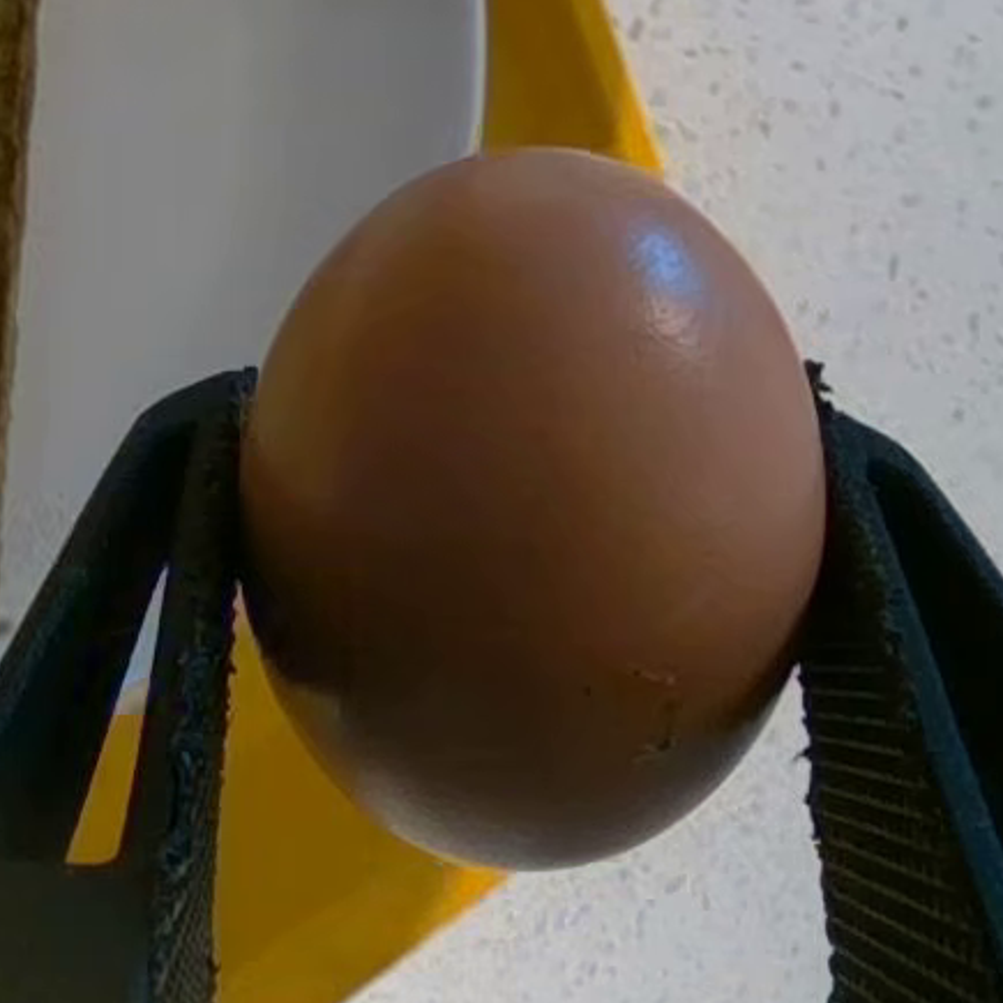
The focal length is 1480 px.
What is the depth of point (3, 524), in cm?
20.7
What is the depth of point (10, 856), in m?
0.086
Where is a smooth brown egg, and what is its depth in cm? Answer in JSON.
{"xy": [538, 416], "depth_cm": 9.5}
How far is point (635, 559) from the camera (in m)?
0.095
